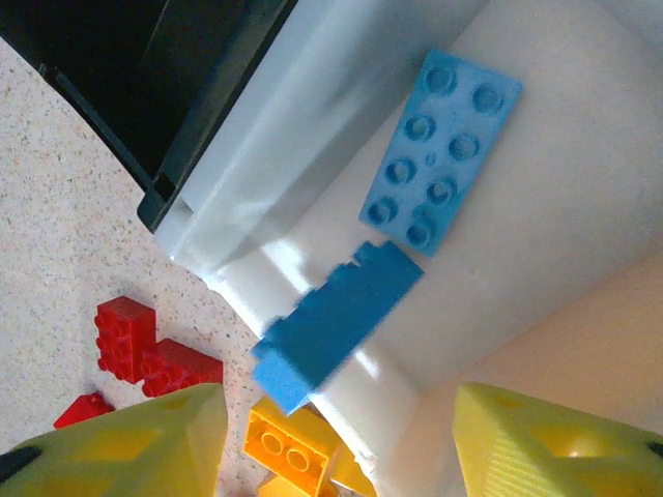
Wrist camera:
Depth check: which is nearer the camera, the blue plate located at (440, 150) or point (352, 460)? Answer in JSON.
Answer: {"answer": "blue plate located at (440, 150)"}
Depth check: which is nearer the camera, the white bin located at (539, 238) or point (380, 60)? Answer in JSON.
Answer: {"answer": "point (380, 60)"}
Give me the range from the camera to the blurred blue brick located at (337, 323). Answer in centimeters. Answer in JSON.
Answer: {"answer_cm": 13.1}
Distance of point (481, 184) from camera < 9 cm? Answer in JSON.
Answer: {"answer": false}
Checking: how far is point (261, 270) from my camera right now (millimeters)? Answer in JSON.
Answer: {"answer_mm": 170}
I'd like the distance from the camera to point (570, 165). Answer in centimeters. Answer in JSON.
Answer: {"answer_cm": 13.5}
